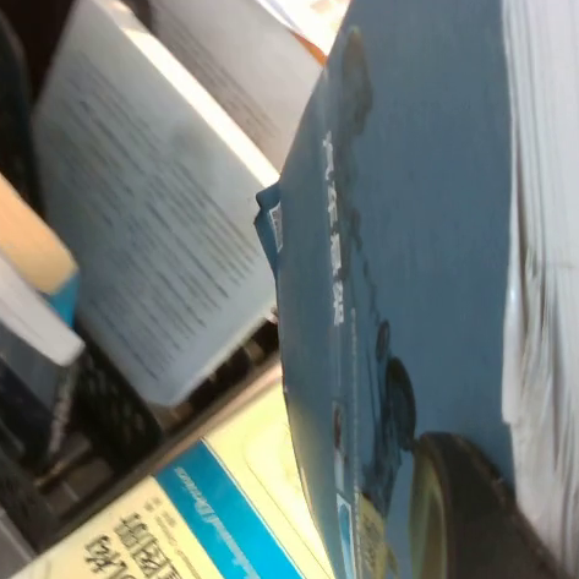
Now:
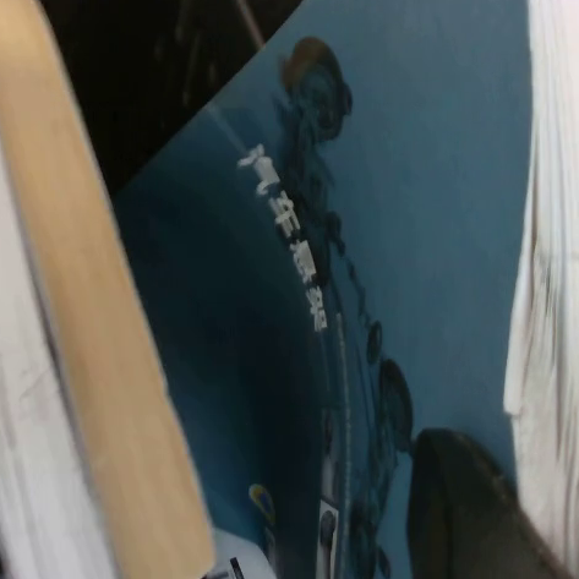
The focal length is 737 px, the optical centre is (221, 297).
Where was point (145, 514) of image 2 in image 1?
[19, 253]
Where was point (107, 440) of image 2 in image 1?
out of view
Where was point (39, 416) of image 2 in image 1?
out of view
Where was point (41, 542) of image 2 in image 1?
out of view
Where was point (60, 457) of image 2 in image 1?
out of view
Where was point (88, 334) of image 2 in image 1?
out of view
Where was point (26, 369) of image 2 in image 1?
out of view
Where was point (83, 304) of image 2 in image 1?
out of view
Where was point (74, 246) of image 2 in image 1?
out of view
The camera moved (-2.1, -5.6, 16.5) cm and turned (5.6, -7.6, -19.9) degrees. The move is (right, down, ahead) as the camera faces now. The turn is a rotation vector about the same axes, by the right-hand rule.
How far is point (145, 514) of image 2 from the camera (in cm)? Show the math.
Match in image 1: (19, 253)
Lens distortion: small
Without the rotation = (19, 253) rotated by (-5.6, 7.6, 19.9) degrees = (134, 276)
Shift in y = 276 - 514 = -238 px
Pixels from centre = 276 - 297 = -21 px
Depth = (focal length * move down - pixels from centre * move ahead) / shift = (737 * (-5.6) - (-21) * 16.5) / (-238) = (-4127.2 - (-346.5)) / (-238) = -3780.7 / (-238) = 15.9 cm
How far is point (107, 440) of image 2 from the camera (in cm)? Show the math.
Match in image 1: out of view, so can't triangulate
Estimated depth: about 16.5 cm
